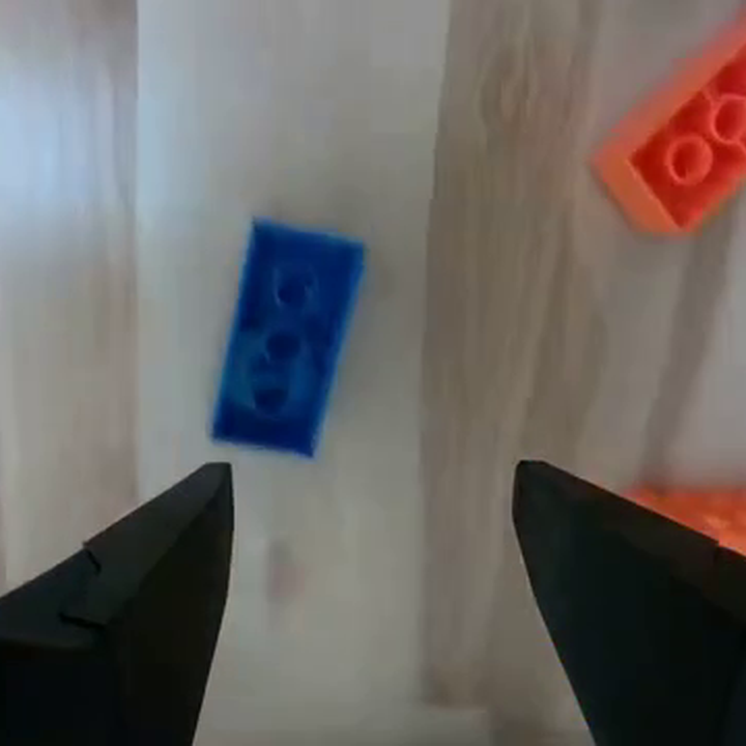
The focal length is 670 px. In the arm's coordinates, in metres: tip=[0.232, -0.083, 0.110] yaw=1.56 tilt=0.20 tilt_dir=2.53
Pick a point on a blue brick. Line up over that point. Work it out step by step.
Blue brick: at (289, 336)
Where the gripper would land: (312, 392)
Gap right in the image: about -0.007 m
Gap up in the image: about 0.017 m
Image right, in the arm's axes = (cos(yaw), sin(yaw)) = (cos(1.56), sin(1.56)) = (0.011, 1.000)
Image up, in the arm's axes = (-sin(yaw), cos(yaw)) = (-1.000, 0.011)
Move = gap right * image right + gap up * image up = -0.007 * (0.011, 1.000) + 0.017 * (-1.000, 0.011) = (-0.017, -0.007) m
New position = tip + move = (0.232, -0.083) + (-0.017, -0.007) = (0.215, -0.090) m
Distance to move = sqrt((-0.017)^2 + (-0.007)^2) = 0.018 m
Lined up before moving (within 0.02 m)? 0.018 < 0.02, so yes
